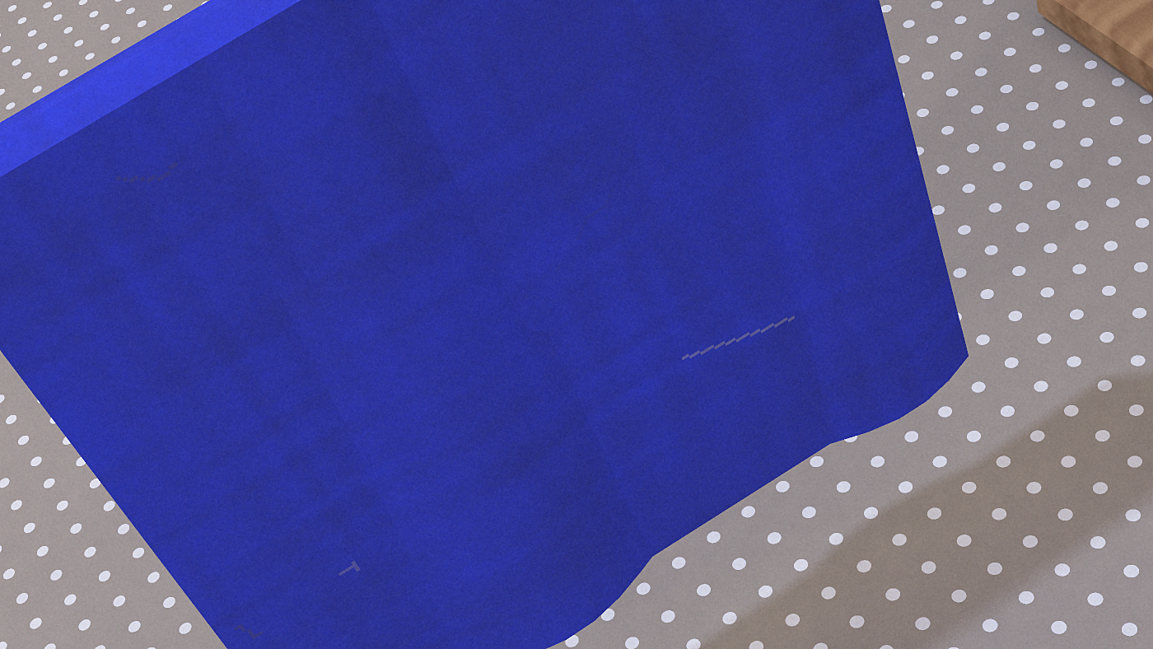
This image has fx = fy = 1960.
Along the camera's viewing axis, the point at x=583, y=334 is 12.1 inches out.
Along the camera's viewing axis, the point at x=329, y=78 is 10.3 inches out.
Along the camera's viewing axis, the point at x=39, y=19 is 22.5 inches out.
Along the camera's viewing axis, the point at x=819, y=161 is 12.2 inches out.
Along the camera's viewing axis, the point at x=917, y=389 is 13.7 inches out.
